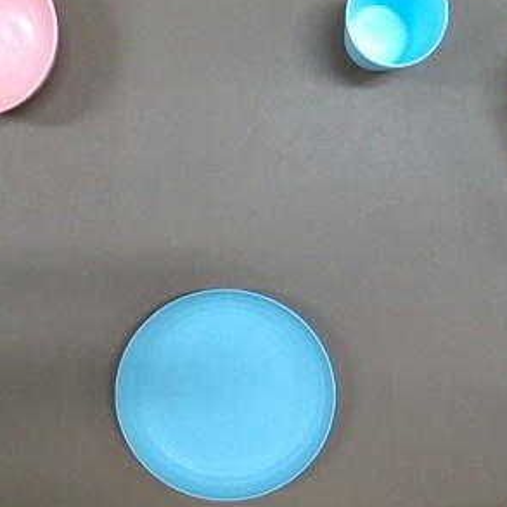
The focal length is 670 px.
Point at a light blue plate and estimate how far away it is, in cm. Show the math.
Location: (225, 383)
Endpoints: (116, 395), (334, 395)
Apparent span = 334 - 116 = 218 px
Physical span ≈ 20.0 cm
Distance from the camera = focal length · physical span / apparent span = 670 · 20.0 / 218 = 61.5 cm
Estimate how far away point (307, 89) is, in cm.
58.1
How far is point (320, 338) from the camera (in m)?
0.617
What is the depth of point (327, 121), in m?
0.585
